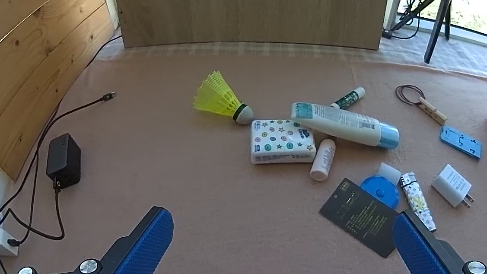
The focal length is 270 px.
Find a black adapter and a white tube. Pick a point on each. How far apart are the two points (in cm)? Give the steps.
Black adapter: at (65, 153), depth ≈ 26.7 cm
White tube: at (355, 127), depth ≈ 31.5 cm
Gap in the image plane ≈ 38.2 cm
Depth gap = 31.5 − 26.7 = 4.8 cm
Total distance = √(gap in the image plane² + depth gap²) = √(38.2² + 4.8²) = 38.5 cm
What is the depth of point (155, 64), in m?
0.452
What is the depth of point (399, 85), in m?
0.435
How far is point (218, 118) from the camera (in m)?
0.366
